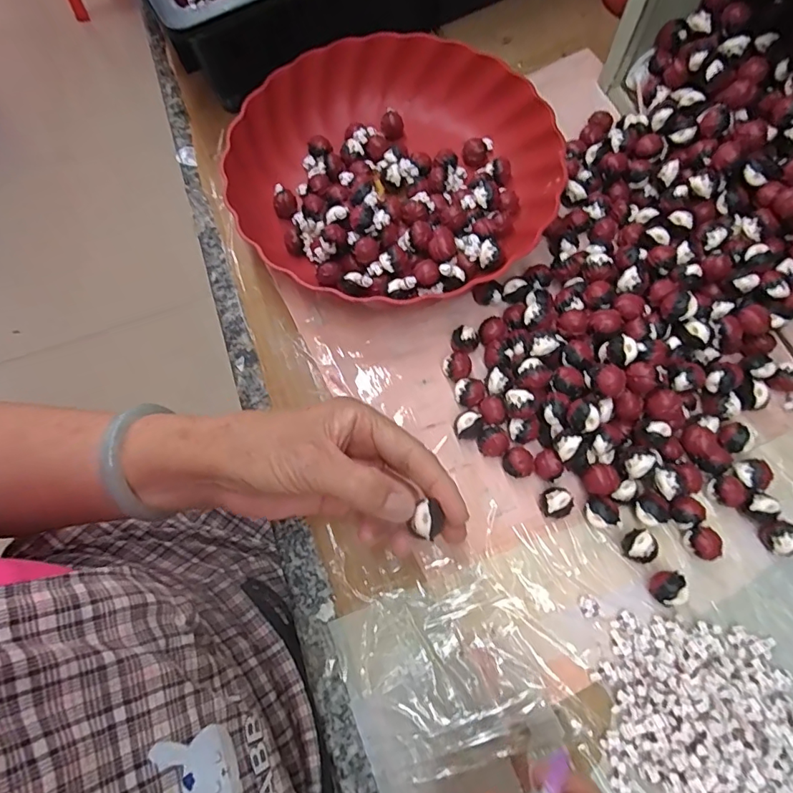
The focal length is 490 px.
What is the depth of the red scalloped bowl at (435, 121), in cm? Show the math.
Opposite edges: (221, 170), (567, 170)
True span ≈ 26.8 cm
Span in pixels = 567 - 221 = 346 px
Depth = focal length * true span / span in pixels = 490 * 26.8 / 346 = 38.0 cm
